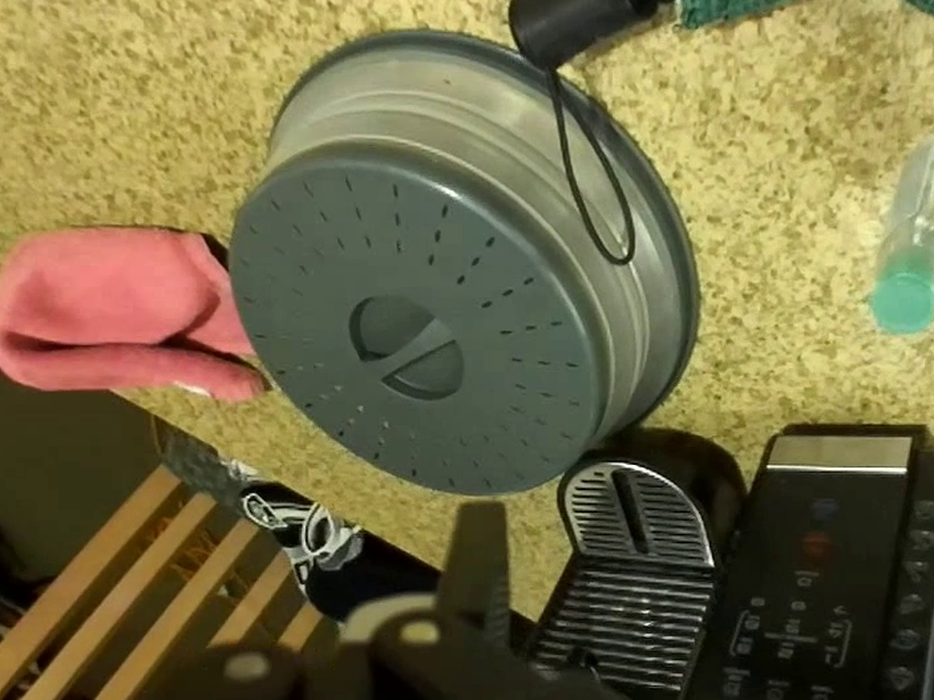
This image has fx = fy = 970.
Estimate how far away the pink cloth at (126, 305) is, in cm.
66.9
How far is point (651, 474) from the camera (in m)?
0.54
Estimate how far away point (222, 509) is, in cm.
121.8
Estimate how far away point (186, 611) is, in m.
1.14
